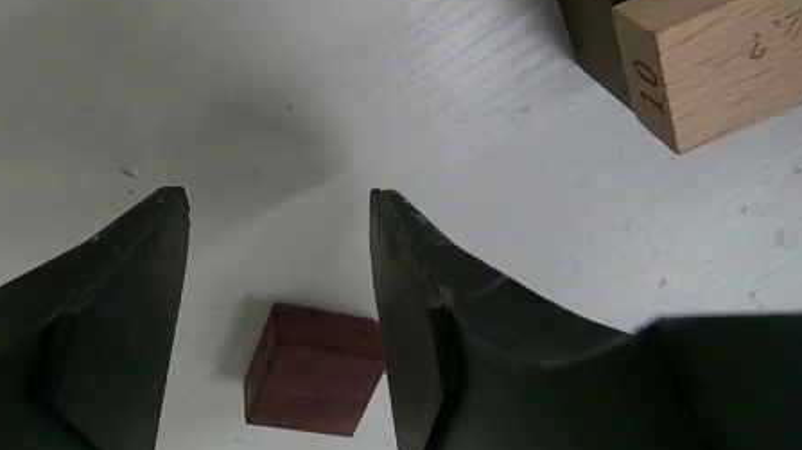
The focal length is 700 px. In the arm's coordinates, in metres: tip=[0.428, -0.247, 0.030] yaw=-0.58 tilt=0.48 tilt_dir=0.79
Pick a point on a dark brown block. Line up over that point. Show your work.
Dark brown block: at (318, 363)
Spot straight below the gripper: (269, 174)
Offset right in the image ≈ 0.009 m
Offset up in the image ≈ -0.047 m
Image right, in the arm's axes = (cos(yaw), sin(yaw)) = (cos(-0.58), sin(-0.58)) = (0.836, -0.548)
Image up, in the arm's axes = (-sin(yaw), cos(yaw)) = (0.548, 0.836)
Move = offset right × image right + offset up × image up = 0.009 × (0.836, -0.548) + (-0.047) × (0.548, 0.836) = (-0.018, -0.044) m
Target = tip + move = (0.428, -0.247) + (-0.018, -0.044) = (0.410, -0.291) m
Length of the move = √((-0.018)² + (-0.044)²) = 0.048 m
Lined up to begin with (within 0.02 m)? 0.048 ≥ 0.02, so no
